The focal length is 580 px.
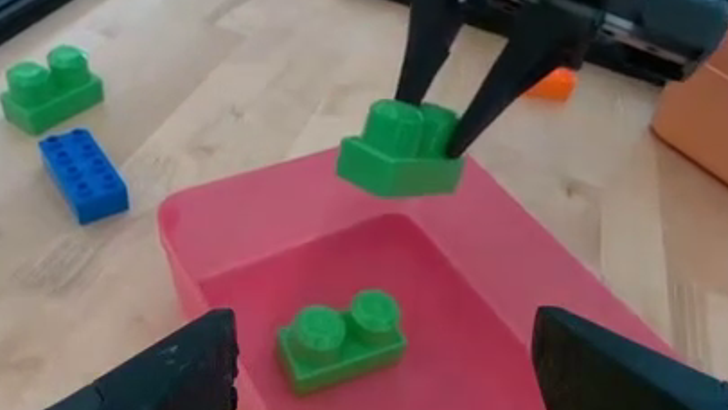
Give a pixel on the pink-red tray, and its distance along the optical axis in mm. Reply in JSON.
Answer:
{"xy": [504, 360], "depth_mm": 334}

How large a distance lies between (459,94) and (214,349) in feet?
1.554

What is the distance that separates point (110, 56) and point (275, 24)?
0.159m

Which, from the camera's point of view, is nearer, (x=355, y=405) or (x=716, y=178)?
(x=355, y=405)

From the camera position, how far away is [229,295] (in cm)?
32.7

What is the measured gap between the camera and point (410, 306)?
34.8 cm

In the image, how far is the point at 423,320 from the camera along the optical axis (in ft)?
1.123

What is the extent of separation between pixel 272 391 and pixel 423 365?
85 mm

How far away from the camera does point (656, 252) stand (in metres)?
0.430

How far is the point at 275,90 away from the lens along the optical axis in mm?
481

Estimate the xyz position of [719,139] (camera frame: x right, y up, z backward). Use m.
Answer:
(0.289, 0.053, -0.494)

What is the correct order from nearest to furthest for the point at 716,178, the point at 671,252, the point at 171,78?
the point at 671,252
the point at 171,78
the point at 716,178

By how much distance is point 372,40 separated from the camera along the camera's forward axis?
1.881 feet

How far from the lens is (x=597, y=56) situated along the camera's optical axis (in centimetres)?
62.1

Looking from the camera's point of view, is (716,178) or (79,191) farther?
(716,178)

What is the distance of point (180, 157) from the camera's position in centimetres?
40.3

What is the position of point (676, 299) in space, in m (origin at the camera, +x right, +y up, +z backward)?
(0.209, -0.064, -0.398)

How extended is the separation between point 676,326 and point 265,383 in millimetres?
267
